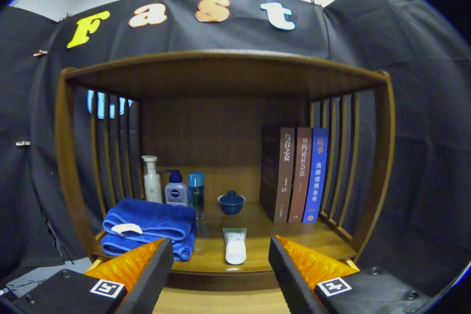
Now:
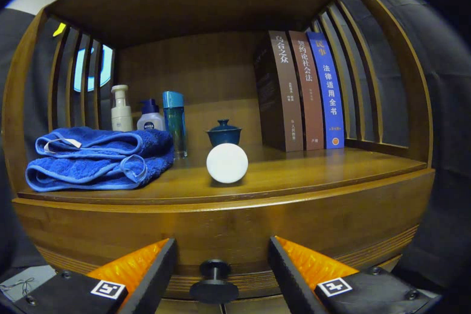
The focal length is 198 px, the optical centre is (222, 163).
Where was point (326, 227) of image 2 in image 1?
hidden
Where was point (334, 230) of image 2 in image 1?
hidden
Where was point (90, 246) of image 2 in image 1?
hidden
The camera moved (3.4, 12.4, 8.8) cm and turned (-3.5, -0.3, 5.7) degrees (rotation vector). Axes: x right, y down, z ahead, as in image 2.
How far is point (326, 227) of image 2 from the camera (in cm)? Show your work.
Match in image 1: hidden, so can't triangulate
Estimated depth ~ 13.7 cm
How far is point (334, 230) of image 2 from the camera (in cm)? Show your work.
Match in image 1: hidden, so can't triangulate
Estimated depth ~ 13.8 cm
